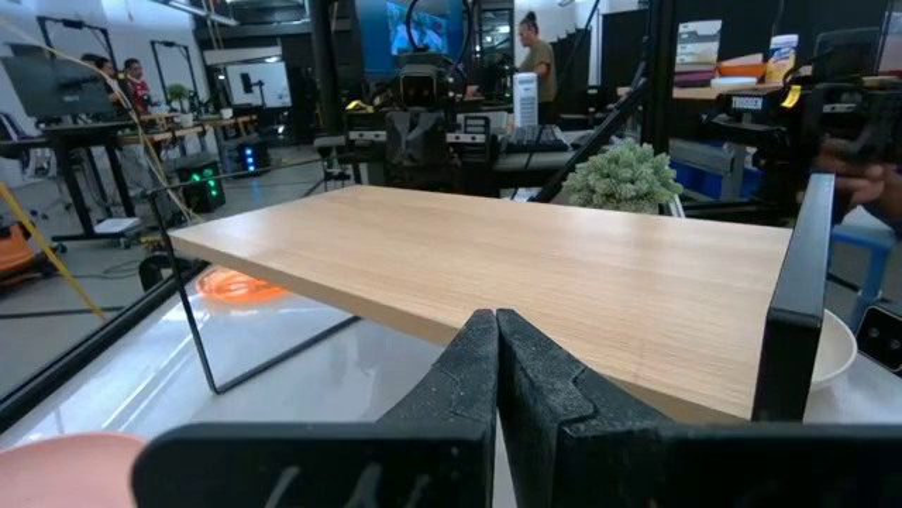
Input: how far do I still have to push forward to be even with the dusty pink plate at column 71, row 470
A rough figure will do. Use a full sentence.
Output: Along the gripper's pointing direction, the dusty pink plate lies ahead of the fingertips by 6 inches.
Input: The dusty pink plate is on the left or the right of the end effector? Use a full sentence.
Output: The lateral correction needed for the dusty pink plate is to the left.
Input: Hand frame: the dusty pink plate's up/down offset from the tool axis? A rough figure will do. Use a full sentence.
Output: Seen from the wrist camera, the dusty pink plate sits off the gripper axis vertically, at 7 inches down.
